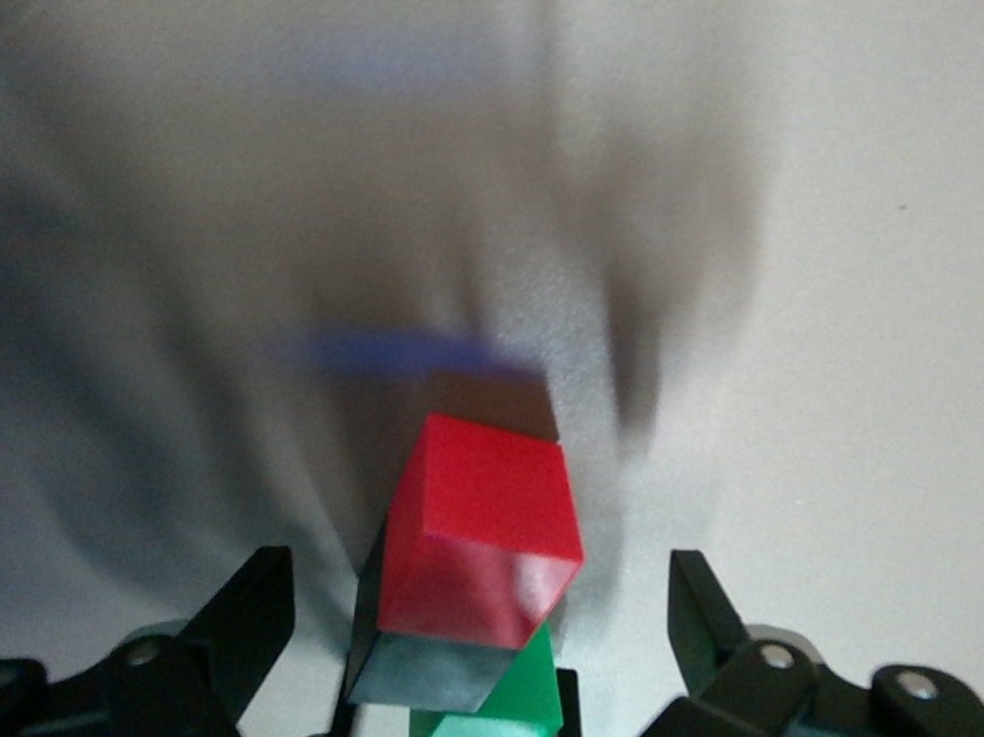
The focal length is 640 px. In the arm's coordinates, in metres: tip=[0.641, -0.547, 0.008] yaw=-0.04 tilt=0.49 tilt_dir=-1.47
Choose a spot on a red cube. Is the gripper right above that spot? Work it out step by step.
Red cube: pixel (485, 525)
Going straight down, the gripper lands at: (482, 591)
Gap right in the picture ≈ 0.002 m
Gap up in the picture ≈ 0.047 m
Picture right, in the arm's axes = (cos(yaw), sin(yaw)) = (cos(-0.04), sin(-0.04)) = (0.999, -0.040)
Picture up, in the arm's axes = (-sin(yaw), cos(yaw)) = (0.040, 0.999)
Move = gap right * picture right + gap up * picture up = 0.002 * (0.999, -0.040) + 0.047 * (0.040, 0.999) = (0.004, 0.047) m
Target = tip + move = (0.641, -0.547) + (0.004, 0.047) = (0.645, -0.500) m
Length of the move = sqrt(0.004^2 + 0.047^2) = 0.047 m
Lined up (within 0.02 m)? 0.047 >= 0.02, so no
